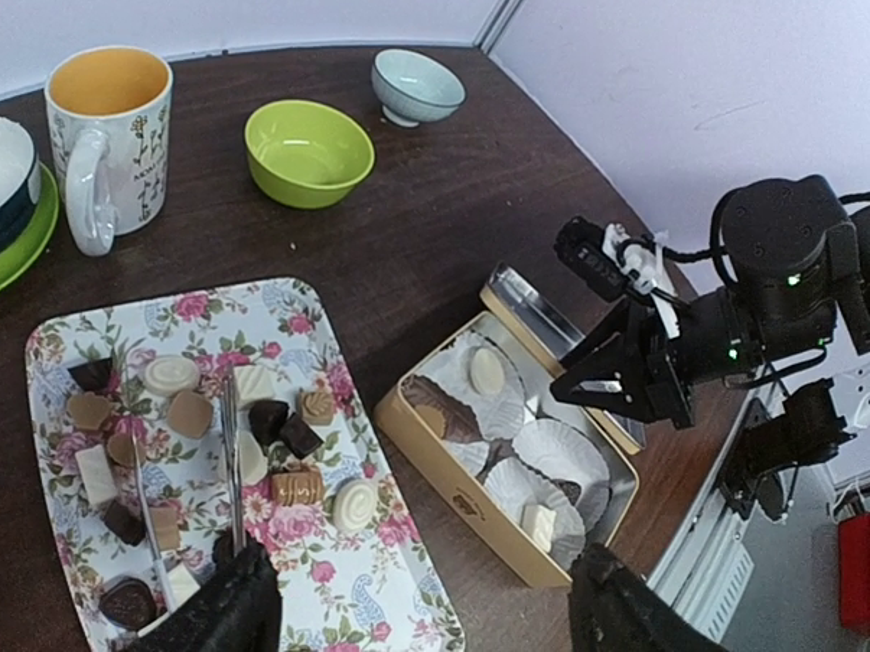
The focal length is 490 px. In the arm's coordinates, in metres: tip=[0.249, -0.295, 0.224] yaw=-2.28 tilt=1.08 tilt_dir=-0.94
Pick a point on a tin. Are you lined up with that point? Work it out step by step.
Tin: at (455, 502)
Where the gripper would land, going straight down: (282, 592)
Gap right in the picture ≈ 0.111 m
Gap up in the picture ≈ 0.070 m
Picture right, in the arm's axes = (cos(yaw), sin(yaw)) = (cos(-2.28), sin(-2.28)) = (-0.651, -0.759)
Picture up, in the arm's axes = (-sin(yaw), cos(yaw)) = (0.759, -0.651)
Move = gap right × picture right + gap up × picture up = 0.111 × (-0.651, -0.759) + 0.070 × (0.759, -0.651) = (-0.019, -0.130) m
Target = tip + move = (0.249, -0.295) + (-0.019, -0.130) = (0.230, -0.425) m
Length of the move = √((-0.019)² + (-0.130)²) = 0.131 m
Lined up (within 0.02 m)? 0.131 ≥ 0.02, so no
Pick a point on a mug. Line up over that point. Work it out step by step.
Mug: at (110, 139)
Where the gripper would land, going straight down: (282, 592)
Gap right in the picture ≈ -0.165 m
Gap up in the picture ≈ 0.215 m
Picture right, in the arm's axes = (cos(yaw), sin(yaw)) = (cos(-2.28), sin(-2.28)) = (-0.651, -0.759)
Picture up, in the arm's axes = (-sin(yaw), cos(yaw)) = (0.759, -0.651)
Move = gap right × picture right + gap up × picture up = -0.165 × (-0.651, -0.759) + 0.215 × (0.759, -0.651) = (0.271, -0.015) m
Target = tip + move = (0.249, -0.295) + (0.271, -0.015) = (0.520, -0.310) m
Length of the move = √(0.271² + (-0.015)²) = 0.271 m
Lined up to begin with (within 0.02 m)? 0.271 ≥ 0.02, so no
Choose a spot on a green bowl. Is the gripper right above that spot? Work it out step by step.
Green bowl: at (309, 152)
Where the gripper would land, going straight down: (282, 592)
Gap right in the picture ≈ -0.038 m (measured parallel to the ground, though from here the point appears right of the landing spot)
Gap up in the picture ≈ 0.362 m
Picture right, in the arm's axes = (cos(yaw), sin(yaw)) = (cos(-2.28), sin(-2.28)) = (-0.651, -0.759)
Picture up, in the arm's axes = (-sin(yaw), cos(yaw)) = (0.759, -0.651)
Move = gap right × picture right + gap up × picture up = -0.038 × (-0.651, -0.759) + 0.362 × (0.759, -0.651) = (0.299, -0.207) m
Target = tip + move = (0.249, -0.295) + (0.299, -0.207) = (0.548, -0.502) m
Length of the move = √(0.299² + (-0.207)²) = 0.364 m
Lined up (within 0.02 m)? 0.364 ≥ 0.02, so no
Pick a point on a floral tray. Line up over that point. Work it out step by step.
Floral tray: at (55, 341)
Where the gripper would land, going straight down: (282, 592)
Gap right in the picture ≈ -0.178 m
Gap up in the picture ≈ 0.125 m
Picture right, in the arm's axes = (cos(yaw), sin(yaw)) = (cos(-2.28), sin(-2.28)) = (-0.651, -0.759)
Picture up, in the arm's axes = (-sin(yaw), cos(yaw)) = (0.759, -0.651)
Move = gap right × picture right + gap up × picture up = -0.178 × (-0.651, -0.759) + 0.125 × (0.759, -0.651) = (0.211, 0.054) m
Target = tip + move = (0.249, -0.295) + (0.211, 0.054) = (0.460, -0.241) m
Length of the move = √(0.211² + 0.054²) = 0.218 m
Lined up to begin with (within 0.02 m)? 0.218 ≥ 0.02, so no
